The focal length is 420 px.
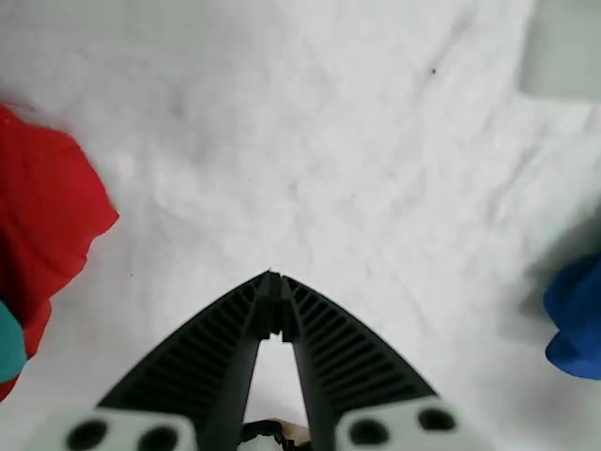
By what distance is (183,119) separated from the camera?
12.8cm

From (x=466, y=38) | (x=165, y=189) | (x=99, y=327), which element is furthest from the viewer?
(x=99, y=327)

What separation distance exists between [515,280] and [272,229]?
0.338ft

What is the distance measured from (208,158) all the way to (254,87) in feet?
0.094

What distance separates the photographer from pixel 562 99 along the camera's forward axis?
4.90 inches

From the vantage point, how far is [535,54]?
0.380ft

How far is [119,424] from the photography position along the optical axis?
7.2 cm

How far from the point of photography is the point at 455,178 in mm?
142

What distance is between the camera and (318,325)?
0.347 ft

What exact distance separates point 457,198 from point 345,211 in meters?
0.039

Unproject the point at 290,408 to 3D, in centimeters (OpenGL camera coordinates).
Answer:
(-0.6, -10.6, -24.7)

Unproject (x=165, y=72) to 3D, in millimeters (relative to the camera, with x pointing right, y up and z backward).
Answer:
(-38, 43, -119)

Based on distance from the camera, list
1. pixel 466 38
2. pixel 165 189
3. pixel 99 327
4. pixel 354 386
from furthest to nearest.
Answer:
pixel 99 327 → pixel 165 189 → pixel 466 38 → pixel 354 386

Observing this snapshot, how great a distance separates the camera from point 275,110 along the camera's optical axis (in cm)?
12.6

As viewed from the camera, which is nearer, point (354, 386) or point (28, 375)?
point (354, 386)

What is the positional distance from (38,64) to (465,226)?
14.6 cm

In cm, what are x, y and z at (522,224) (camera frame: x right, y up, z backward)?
(8.1, 0.1, -15.6)

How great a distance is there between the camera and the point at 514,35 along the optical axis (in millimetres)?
112

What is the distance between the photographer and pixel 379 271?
0.567 ft

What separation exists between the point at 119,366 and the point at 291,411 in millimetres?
100

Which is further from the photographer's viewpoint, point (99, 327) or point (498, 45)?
point (99, 327)

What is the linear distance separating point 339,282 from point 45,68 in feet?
0.412

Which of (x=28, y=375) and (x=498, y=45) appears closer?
(x=498, y=45)
